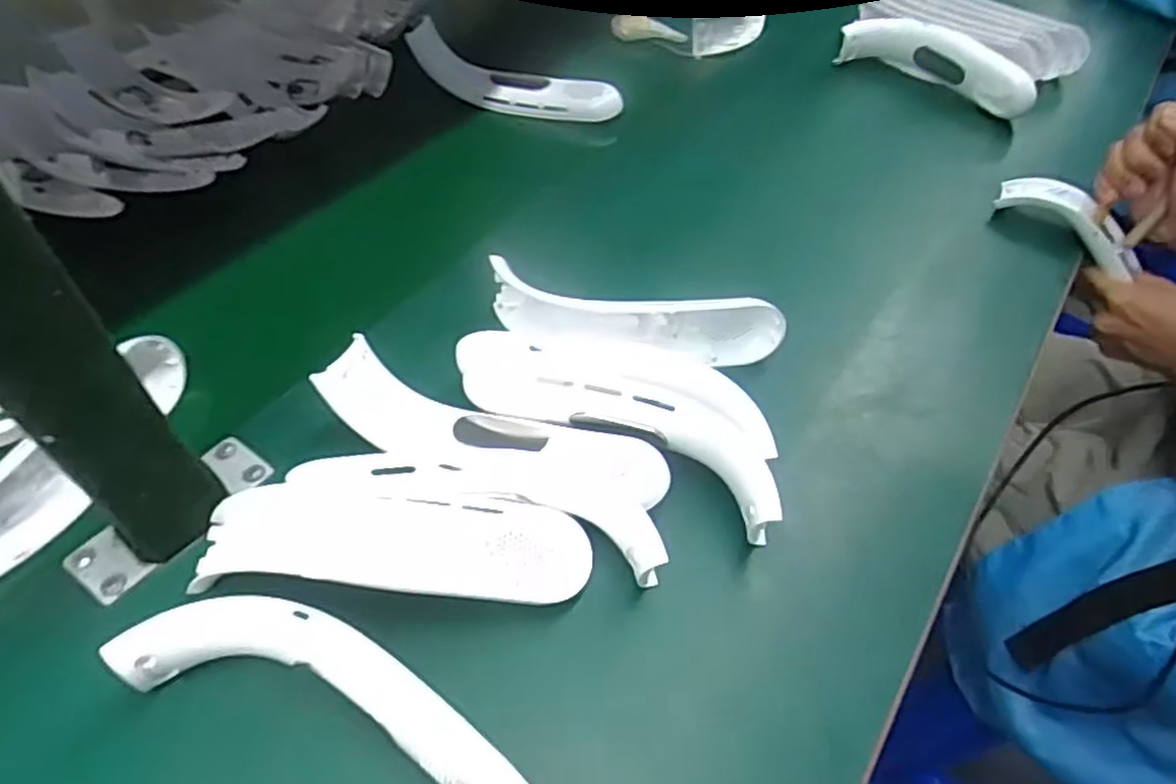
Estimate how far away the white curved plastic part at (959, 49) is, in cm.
75.1
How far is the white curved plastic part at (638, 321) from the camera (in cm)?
48.8
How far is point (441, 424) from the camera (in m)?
0.391
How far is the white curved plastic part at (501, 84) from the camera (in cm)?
68.1
